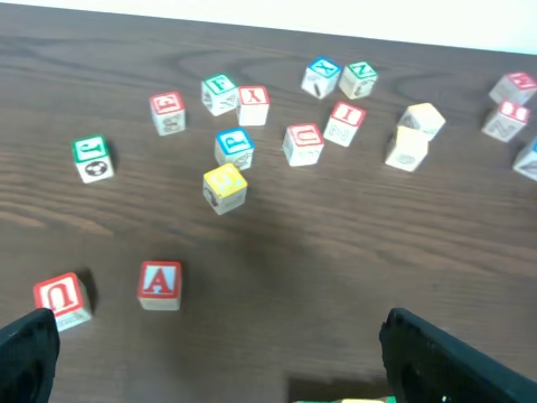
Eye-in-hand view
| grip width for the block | 3.1 cm |
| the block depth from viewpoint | 27.5 cm |
